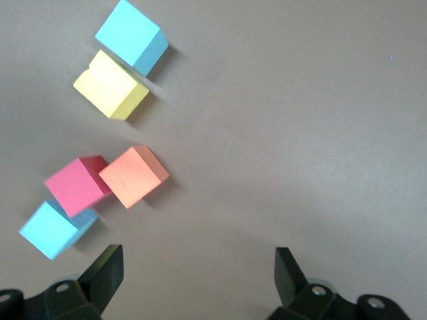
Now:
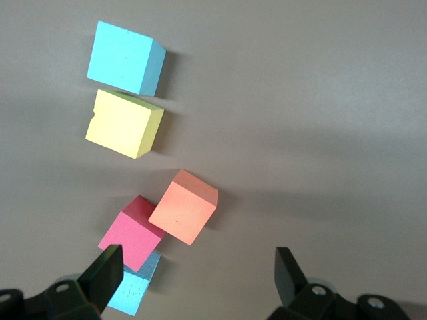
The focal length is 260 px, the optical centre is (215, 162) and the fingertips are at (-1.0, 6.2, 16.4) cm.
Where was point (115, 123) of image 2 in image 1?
[103, 82]
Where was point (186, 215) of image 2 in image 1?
[133, 180]
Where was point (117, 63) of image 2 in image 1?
[123, 35]
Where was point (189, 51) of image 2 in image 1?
[187, 52]
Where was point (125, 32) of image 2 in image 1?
[139, 14]
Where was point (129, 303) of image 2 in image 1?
[51, 246]
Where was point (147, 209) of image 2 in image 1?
[101, 166]
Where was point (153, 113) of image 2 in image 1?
[138, 87]
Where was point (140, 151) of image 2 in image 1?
[115, 113]
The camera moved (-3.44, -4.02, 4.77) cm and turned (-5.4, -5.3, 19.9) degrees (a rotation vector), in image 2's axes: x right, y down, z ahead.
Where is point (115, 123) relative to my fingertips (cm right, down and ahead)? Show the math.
Same point in image 1: (103, 82)
Lens distortion: small
Corrected for the turn = (103, 82) rotated by (5.4, 5.3, -19.9) degrees = (103, 97)
Disparity in y = 97 - 123 = -26 px
Pixels from centre = 97 - 162 = -65 px
Depth = (focal length * move down - pixels from centre * move ahead) / disparity = (260 * (-4.02) - (-65) * 4.77) / (-26) = (-1045.2 - (-310.05)) / (-26) = -735.15 / (-26) = 28.3 cm
Right of the camera = (x - centre x) * depth / focal length = (115 - 215) * 28.3 / 260 = -10.9 cm
Down from the camera = (y - centre y) * depth / focal length = (123 - 162) * 28.3 / 260 = -4.2 cm
From the fingertips = (right, down, depth) - fingertips = (-10.9, -4.2, 28.3) - (-1.0, 6.2, 16.4) = (-9.9, -10.4, 11.9) cm
Between the fingers? no
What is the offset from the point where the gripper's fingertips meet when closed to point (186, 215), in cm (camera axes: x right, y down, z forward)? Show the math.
Same point in image 1: (133, 180)
Lens distortion: small
Corrected for the turn = (133, 180) rotated by (5.4, 5.3, -19.9) degrees = (165, 178)
Disparity in y = 178 - 215 = -37 px
Pixels from centre = 178 - 162 = 16 px
Depth = (focal length * move down - pixels from centre * move ahead) / disparity = (260 * (-4.02) - 16 * 4.77) / (-37) = (-1045.2 - 76.32) / (-37) = -1121.52 / (-37) = 30.3 cm
Right of the camera = (x - centre x) * depth / focal length = (186 - 215) * 30.3 / 260 = -3.4 cm
Down from the camera = (y - centre y) * depth / focal length = (215 - 162) * 30.3 / 260 = 6.2 cm
From the fingertips = (right, down, depth) - fingertips = (-3.4, 6.2, 30.3) - (-1.0, 6.2, 16.4) = (-2.4, 0.0, 13.9) cm
Between the fingers? no
